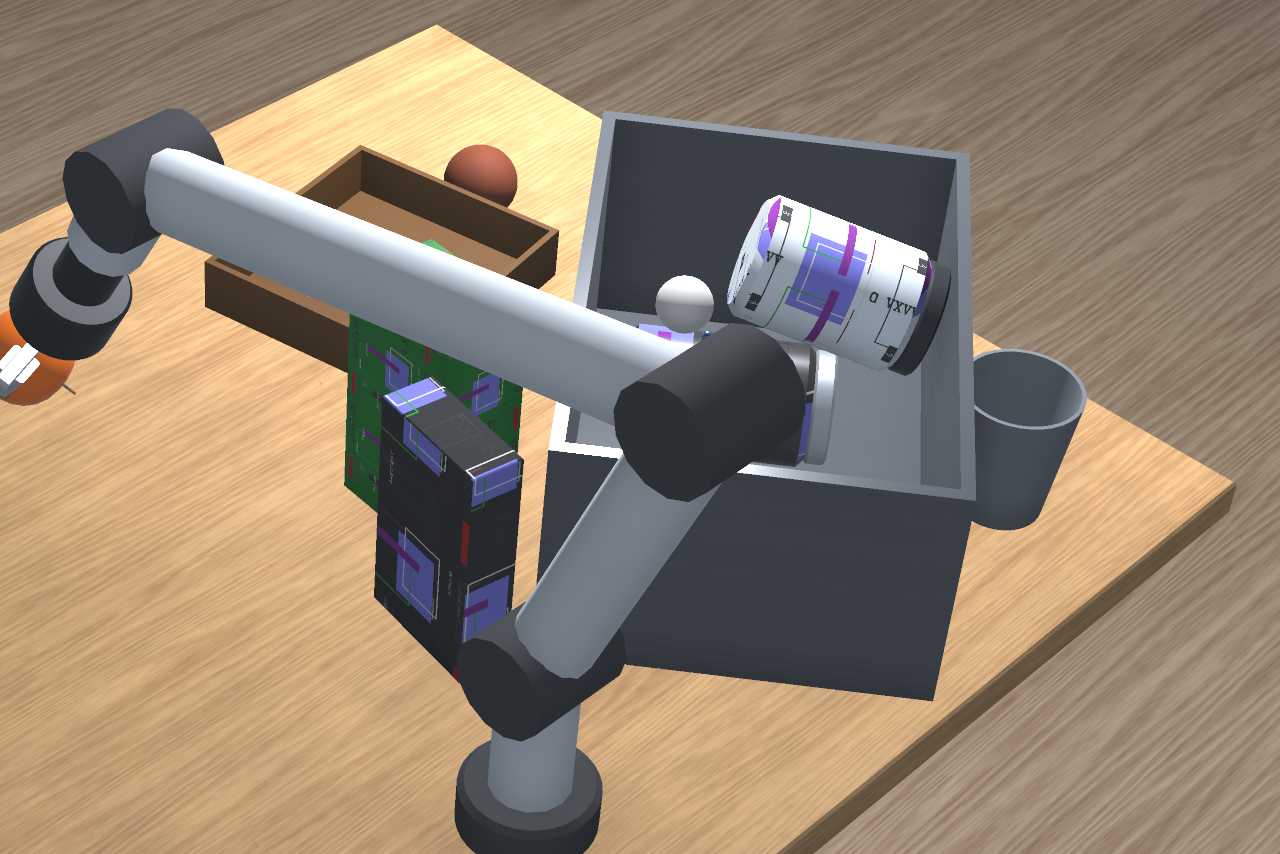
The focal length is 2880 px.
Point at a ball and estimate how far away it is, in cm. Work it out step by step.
Position in the image: (484, 173)
Opposite edges: (453, 157), (517, 184)
Size in pixels = √((517 - 453)² + (184 - 157)²) = 69 px
Real size ≈ 5.3 cm
Distance = focal length · real size / size in pixels = 2880 · 5.3 / 69 = 221.2 cm
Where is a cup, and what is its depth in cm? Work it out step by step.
Position in the image: (1020, 432)
Opposite edges: (1029, 524), (1030, 351)
Size in pixels = √((1030 - 1029)² + (524 - 351)²) = 173 px
Real size ≈ 11.9 cm
Distance = focal length · real size / size in pixels = 2880 · 11.9 / 173 = 198.1 cm
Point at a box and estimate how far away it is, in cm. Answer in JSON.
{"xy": [444, 519], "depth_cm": 175.8}
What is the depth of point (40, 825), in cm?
169.7
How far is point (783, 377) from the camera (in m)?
1.442
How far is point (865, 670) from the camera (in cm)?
183.3
